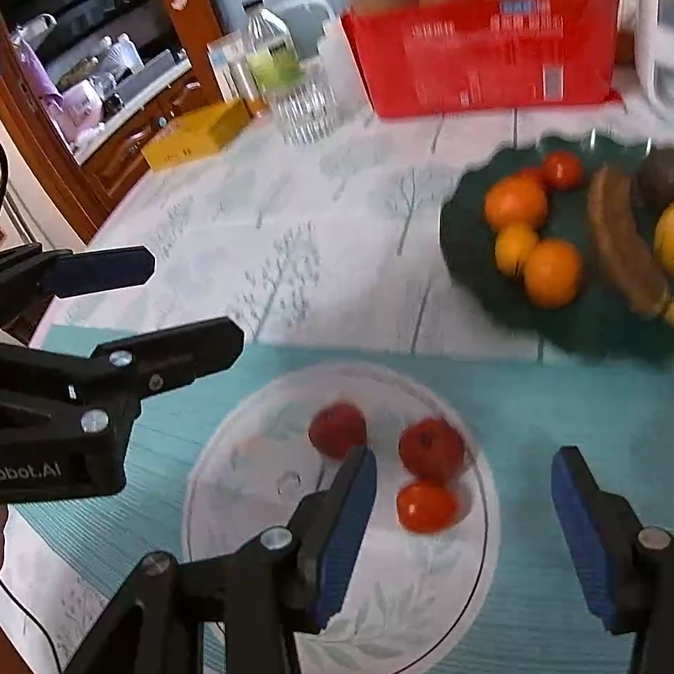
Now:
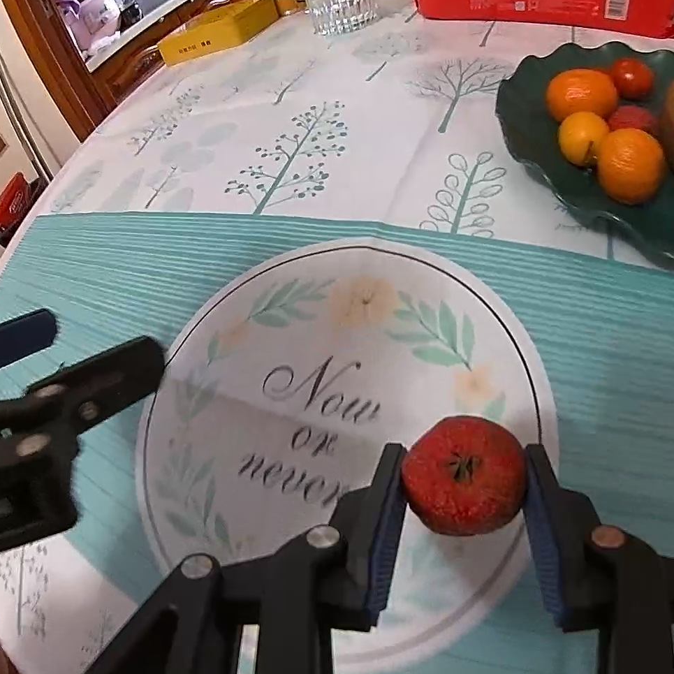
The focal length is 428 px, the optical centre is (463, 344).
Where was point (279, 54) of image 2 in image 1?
[254, 168]
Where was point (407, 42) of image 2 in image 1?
[366, 153]
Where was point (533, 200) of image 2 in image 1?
[476, 314]
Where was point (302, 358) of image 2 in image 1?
[304, 465]
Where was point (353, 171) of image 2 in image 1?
[329, 297]
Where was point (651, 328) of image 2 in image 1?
[576, 417]
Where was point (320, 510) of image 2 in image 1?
hidden
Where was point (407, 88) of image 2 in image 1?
[368, 207]
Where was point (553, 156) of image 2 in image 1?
[489, 272]
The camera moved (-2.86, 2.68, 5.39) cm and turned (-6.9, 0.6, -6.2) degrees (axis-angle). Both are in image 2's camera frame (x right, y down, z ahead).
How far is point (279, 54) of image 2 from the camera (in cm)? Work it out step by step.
In image 1: (254, 168)
Lens distortion: too large to triangulate
Depth ≈ 36.5 cm
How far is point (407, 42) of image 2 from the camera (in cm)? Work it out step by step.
In image 1: (366, 153)
Lens distortion: too large to triangulate
Depth ≈ 33.9 cm
